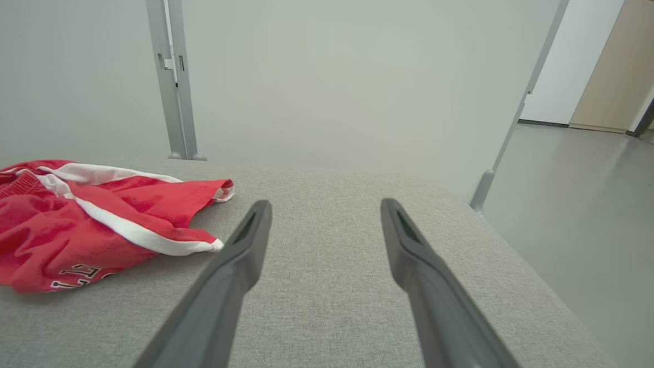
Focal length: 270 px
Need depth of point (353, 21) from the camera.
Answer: I'd estimate 68.4 centimetres.
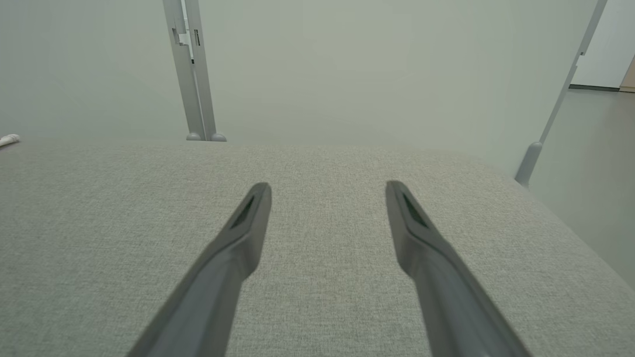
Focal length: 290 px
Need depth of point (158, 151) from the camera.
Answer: I'd estimate 41.3 centimetres.
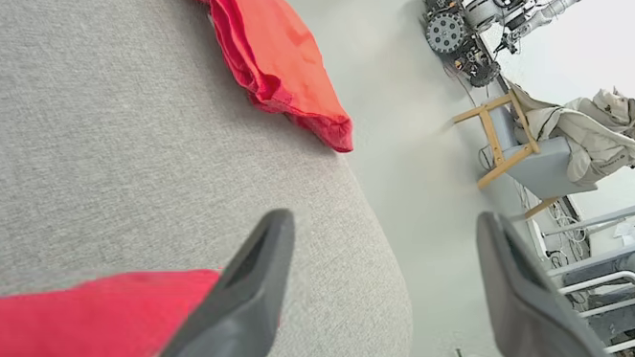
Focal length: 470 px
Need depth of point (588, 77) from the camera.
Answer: I'd estimate 292.7 centimetres.
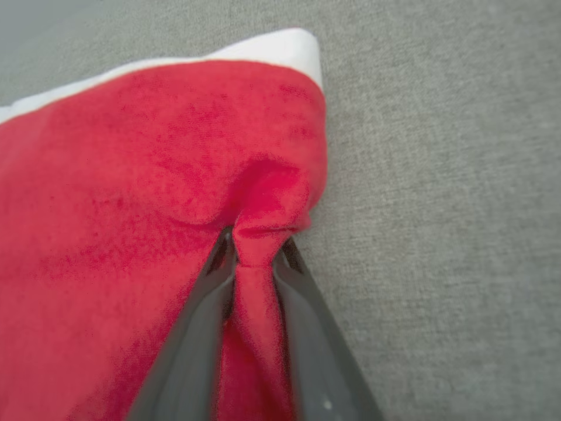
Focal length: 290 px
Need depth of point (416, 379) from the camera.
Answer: I'd estimate 8.4 centimetres.
